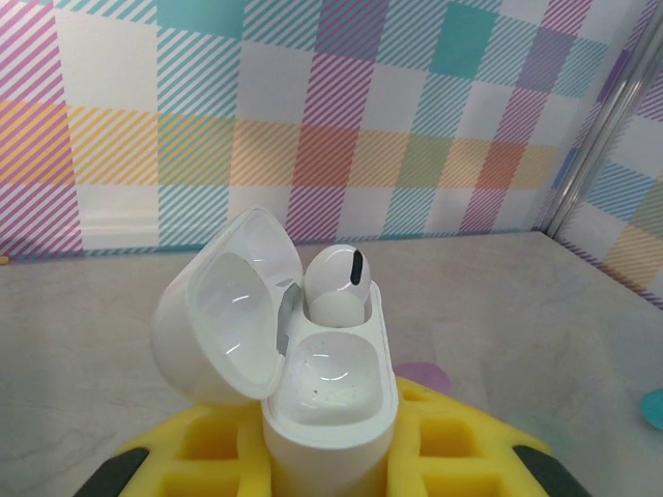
Input: Could you check if the charging case at (321, 414) is closer to the camera than 37 millimetres? Answer yes or no.
Output: No
Input: So is the seated earbud at (336, 285) further from the camera than 50 millimetres, would you say? Answer yes or no.
Output: Yes
Input: Tell me the distance from the viewpoint to point (336, 53). Answer in mm. Don't use digits.
Output: Five hundred two millimetres
